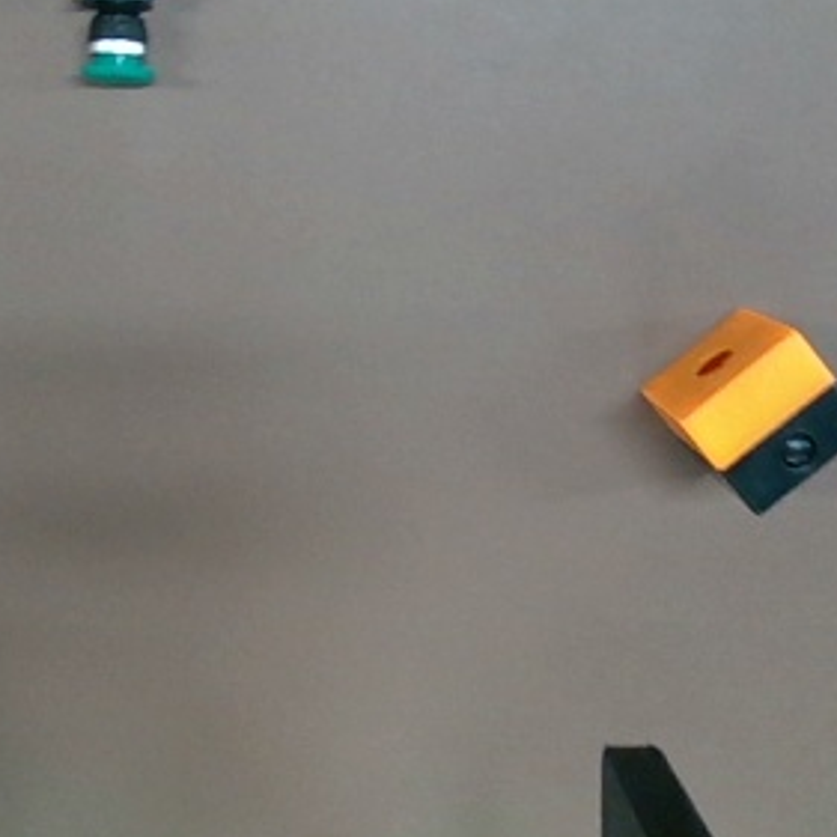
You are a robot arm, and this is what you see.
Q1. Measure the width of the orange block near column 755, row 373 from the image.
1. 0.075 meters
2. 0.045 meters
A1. 1

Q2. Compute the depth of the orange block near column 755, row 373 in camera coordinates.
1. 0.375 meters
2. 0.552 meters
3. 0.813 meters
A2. 2

